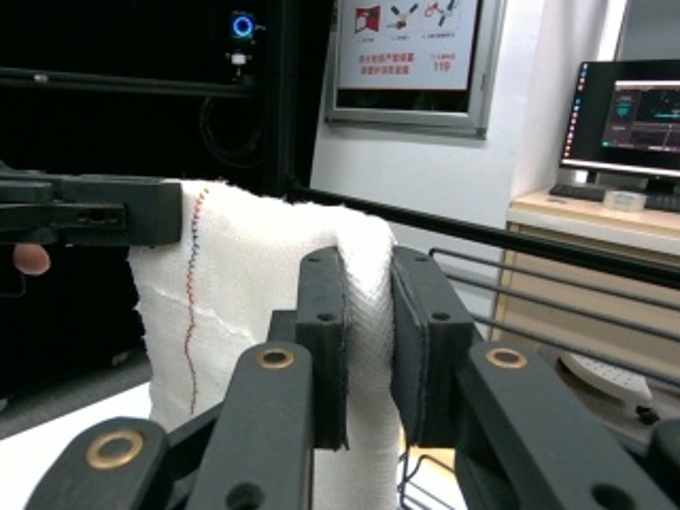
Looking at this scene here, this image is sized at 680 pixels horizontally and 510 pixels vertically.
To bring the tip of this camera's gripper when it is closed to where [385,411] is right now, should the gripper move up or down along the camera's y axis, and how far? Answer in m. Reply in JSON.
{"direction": "down", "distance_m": 0.024}

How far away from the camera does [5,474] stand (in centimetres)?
44.1

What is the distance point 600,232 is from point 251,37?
3.885ft

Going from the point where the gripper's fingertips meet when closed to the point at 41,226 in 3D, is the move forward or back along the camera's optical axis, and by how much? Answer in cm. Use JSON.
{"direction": "forward", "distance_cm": 3.2}

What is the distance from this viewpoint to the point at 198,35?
139.8 centimetres

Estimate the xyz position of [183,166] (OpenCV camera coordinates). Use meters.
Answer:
(-0.510, -0.288, 1.487)

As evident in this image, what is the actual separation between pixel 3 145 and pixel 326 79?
1075mm

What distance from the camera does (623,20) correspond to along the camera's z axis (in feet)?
5.47

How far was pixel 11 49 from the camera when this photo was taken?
104.9 cm

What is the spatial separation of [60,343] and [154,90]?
0.89 metres

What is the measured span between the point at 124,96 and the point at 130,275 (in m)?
0.64

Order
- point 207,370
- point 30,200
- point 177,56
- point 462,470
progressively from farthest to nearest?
point 177,56
point 207,370
point 30,200
point 462,470

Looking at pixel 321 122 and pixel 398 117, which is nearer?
pixel 398 117

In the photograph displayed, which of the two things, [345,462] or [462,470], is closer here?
[462,470]

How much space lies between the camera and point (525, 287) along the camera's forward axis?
1.46 meters

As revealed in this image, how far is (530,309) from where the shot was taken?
1.47 metres

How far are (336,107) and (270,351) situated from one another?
1.75m

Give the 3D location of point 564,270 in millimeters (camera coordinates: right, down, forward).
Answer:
(660, 47, 1379)

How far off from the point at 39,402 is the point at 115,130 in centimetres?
95.3

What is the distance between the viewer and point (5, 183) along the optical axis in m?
0.14

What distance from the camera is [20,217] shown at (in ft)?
0.46

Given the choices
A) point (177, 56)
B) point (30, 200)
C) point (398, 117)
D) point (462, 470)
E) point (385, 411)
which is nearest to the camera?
point (462, 470)

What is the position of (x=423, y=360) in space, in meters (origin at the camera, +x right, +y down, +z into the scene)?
(0.013, 0.017, 0.074)

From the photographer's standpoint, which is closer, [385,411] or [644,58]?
[385,411]

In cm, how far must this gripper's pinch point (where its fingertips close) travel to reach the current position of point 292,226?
2.8

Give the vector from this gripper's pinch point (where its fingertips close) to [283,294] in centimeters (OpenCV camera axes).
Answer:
(-2.1, 0.3, 2.0)

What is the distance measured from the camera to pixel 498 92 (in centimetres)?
135.1
